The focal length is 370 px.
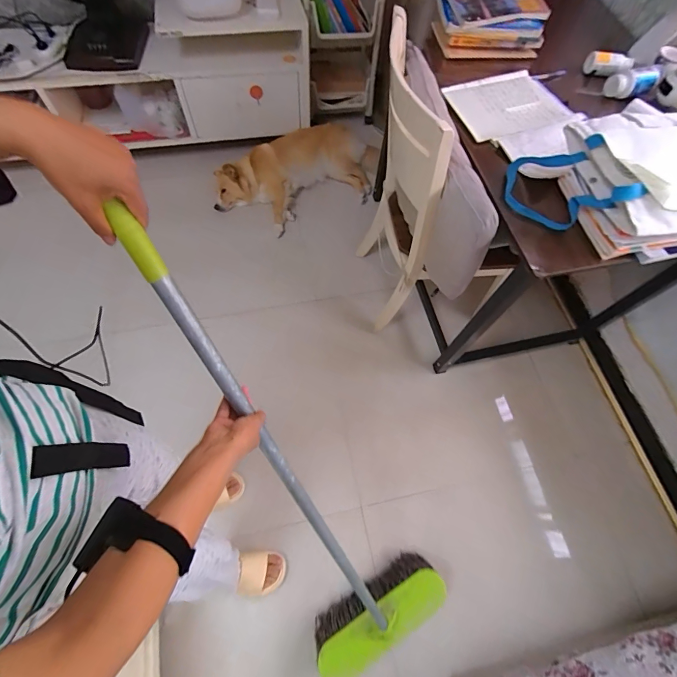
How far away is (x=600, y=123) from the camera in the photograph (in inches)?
28.12

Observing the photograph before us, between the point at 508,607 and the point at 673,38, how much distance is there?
151.9 centimetres

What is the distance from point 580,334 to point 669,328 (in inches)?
10.88

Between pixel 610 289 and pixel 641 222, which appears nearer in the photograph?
pixel 641 222

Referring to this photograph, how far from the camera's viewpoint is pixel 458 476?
1.136 m

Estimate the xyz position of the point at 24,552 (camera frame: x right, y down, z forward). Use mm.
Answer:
(-297, 203, 347)

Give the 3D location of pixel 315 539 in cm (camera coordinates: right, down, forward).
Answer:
(-7.2, 62.1, 113.4)

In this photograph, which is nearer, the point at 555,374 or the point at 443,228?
the point at 443,228

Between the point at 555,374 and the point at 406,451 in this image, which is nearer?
the point at 406,451

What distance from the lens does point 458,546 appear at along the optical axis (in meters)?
1.185

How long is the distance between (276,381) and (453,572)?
83.1 centimetres

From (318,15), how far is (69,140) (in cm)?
173.5

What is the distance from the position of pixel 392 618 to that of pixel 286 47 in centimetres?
198.7

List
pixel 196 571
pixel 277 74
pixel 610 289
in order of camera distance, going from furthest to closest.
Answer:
pixel 277 74, pixel 610 289, pixel 196 571

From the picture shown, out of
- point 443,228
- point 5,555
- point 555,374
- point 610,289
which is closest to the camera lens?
point 5,555

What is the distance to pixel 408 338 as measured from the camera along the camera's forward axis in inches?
56.10

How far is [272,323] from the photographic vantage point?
1450 mm

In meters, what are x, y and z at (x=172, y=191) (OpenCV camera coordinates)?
(-0.734, -0.653, 1.624)

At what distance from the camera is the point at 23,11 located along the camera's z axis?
5.041 feet

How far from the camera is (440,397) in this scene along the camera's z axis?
1291 mm

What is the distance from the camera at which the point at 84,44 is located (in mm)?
1426

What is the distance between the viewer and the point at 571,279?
1.307 metres

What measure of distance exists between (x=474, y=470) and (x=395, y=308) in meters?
0.583
